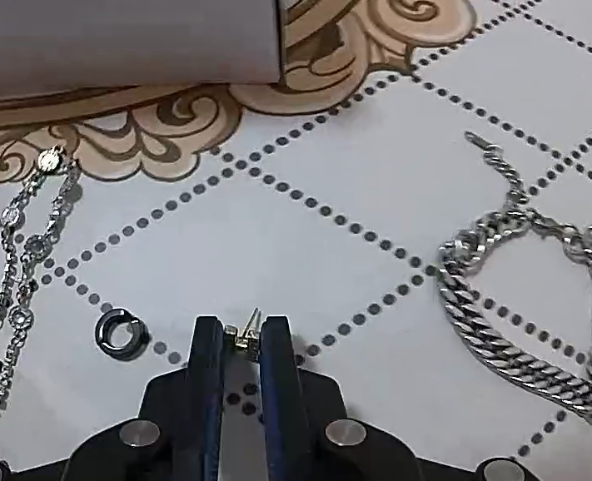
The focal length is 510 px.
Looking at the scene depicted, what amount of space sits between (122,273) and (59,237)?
0.03 metres

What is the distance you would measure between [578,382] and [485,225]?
0.05m

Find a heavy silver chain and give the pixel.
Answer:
[536,302]

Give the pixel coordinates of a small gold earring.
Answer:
(245,333)

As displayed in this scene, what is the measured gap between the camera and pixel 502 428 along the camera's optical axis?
0.12m

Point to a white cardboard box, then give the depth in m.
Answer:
[78,2], 0.123 m

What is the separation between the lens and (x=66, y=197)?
149mm

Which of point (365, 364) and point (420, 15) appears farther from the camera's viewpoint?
point (420, 15)

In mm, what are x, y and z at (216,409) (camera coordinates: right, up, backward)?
(-14, -32, -91)

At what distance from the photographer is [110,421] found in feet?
0.41

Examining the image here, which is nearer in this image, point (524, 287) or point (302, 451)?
point (302, 451)

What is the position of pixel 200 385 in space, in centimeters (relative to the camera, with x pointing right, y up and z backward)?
(-1.8, -2.8, -9.4)

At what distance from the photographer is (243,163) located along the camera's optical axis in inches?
6.01

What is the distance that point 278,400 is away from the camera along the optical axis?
0.09 metres

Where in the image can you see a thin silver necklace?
(24, 277)

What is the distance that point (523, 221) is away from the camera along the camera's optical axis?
0.14 meters

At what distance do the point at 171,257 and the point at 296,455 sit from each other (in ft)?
0.26

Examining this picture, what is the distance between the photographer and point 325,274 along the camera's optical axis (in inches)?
5.53

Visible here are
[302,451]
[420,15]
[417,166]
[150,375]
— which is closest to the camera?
[302,451]

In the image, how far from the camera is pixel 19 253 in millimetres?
143

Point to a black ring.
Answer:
(120, 329)

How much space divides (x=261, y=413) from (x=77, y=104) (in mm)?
118
